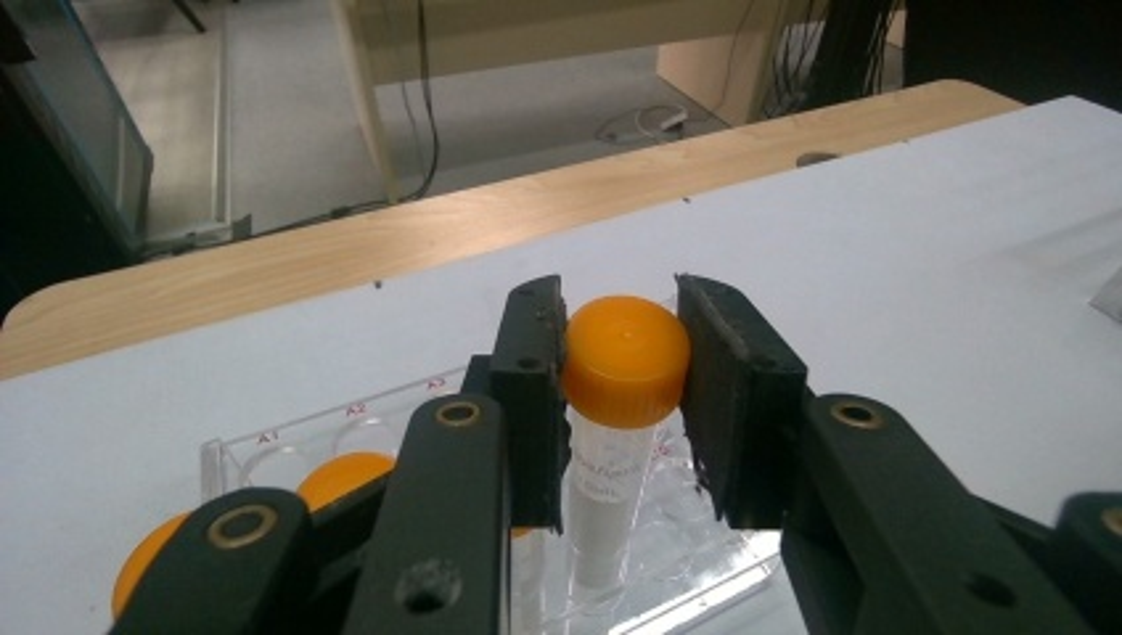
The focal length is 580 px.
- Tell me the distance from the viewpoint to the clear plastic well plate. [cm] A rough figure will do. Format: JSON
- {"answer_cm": 20}
